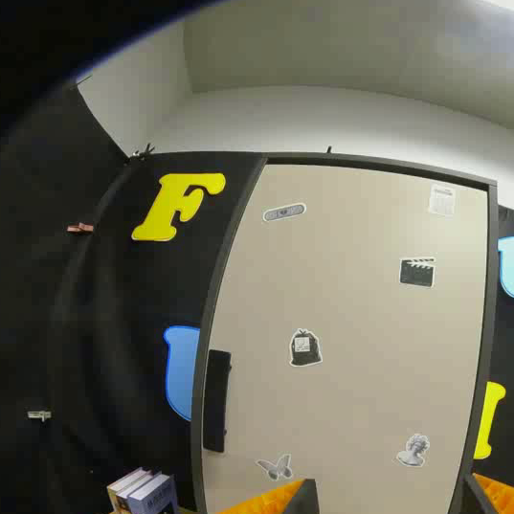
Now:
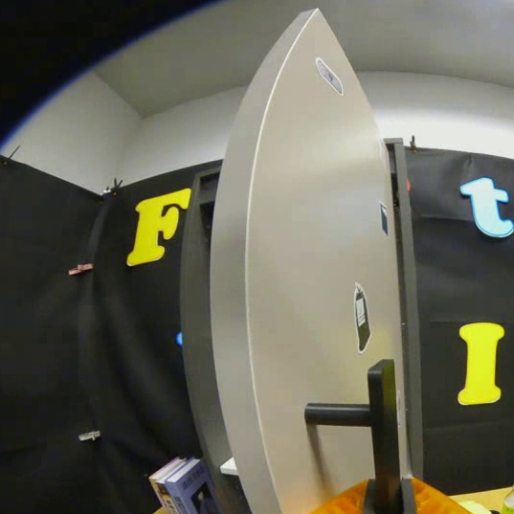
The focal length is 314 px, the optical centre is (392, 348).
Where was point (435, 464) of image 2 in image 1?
hidden
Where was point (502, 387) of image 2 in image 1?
[493, 445]
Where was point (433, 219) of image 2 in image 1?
hidden
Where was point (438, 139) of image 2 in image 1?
hidden
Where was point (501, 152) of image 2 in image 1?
out of view
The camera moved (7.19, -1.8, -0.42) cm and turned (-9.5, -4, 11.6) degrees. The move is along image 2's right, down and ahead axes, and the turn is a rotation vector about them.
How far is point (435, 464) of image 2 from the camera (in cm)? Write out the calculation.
In image 1: hidden, so can't triangulate
Estimated depth ≈ 90.2 cm
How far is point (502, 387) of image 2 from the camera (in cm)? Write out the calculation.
In image 1: (493, 445)
Lens distortion: too large to triangulate
Estimated depth ≈ 89.4 cm
